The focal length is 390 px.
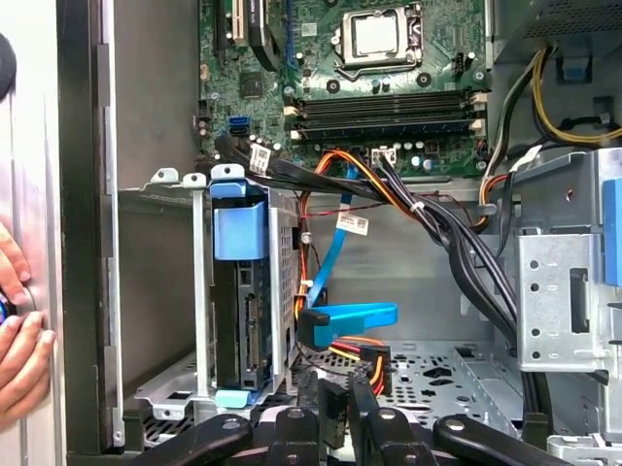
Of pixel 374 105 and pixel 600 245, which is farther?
pixel 374 105

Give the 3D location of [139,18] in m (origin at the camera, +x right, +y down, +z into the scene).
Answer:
(-0.116, -0.150, 0.259)

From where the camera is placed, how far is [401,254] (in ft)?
1.11

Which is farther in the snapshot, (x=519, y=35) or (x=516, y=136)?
(x=516, y=136)

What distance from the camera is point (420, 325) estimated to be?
1.101ft

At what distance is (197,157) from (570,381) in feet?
0.98

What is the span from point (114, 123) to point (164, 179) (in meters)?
0.04

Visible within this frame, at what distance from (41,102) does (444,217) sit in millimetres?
407

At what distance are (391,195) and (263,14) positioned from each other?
15.4 cm

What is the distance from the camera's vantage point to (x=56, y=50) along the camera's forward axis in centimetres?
18.9

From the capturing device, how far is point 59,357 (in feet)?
1.28

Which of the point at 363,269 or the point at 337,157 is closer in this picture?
the point at 337,157

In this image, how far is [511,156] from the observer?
1.023 feet

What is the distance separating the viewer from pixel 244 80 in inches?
13.24

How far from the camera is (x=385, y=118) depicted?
1.038 feet

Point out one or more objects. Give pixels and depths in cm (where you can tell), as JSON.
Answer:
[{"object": "black power connector", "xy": [374, 361], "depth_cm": 18.8}, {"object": "disk", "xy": [243, 290], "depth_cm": 19.8}, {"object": "blue flat cable", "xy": [354, 315]}]

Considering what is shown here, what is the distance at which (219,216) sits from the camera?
0.639ft

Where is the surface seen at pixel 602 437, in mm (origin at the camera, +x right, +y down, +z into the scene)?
(129, 88, 168)
